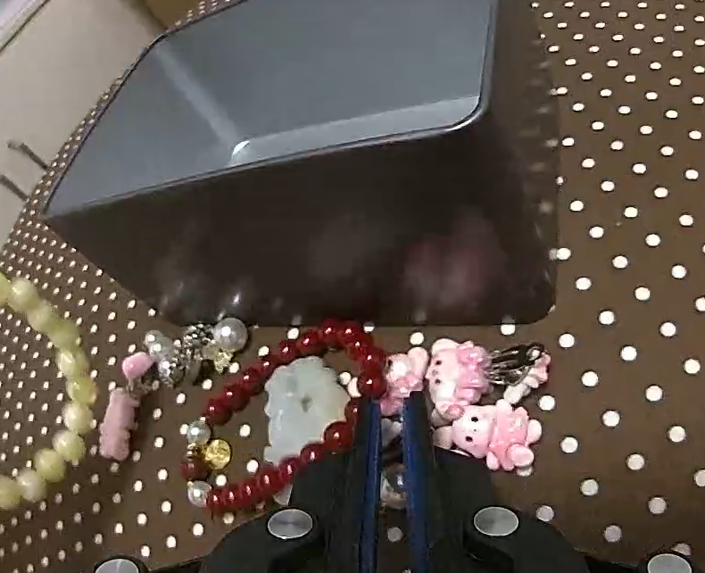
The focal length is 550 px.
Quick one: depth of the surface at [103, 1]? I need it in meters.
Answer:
0.938 meters
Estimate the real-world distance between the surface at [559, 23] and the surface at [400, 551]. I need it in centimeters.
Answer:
20.8 centimeters
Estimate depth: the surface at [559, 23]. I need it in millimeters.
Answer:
203 millimeters
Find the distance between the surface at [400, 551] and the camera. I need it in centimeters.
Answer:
12.5 centimeters
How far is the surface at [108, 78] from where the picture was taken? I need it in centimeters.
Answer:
96.7 centimeters
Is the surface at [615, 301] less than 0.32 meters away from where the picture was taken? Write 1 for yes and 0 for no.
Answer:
1
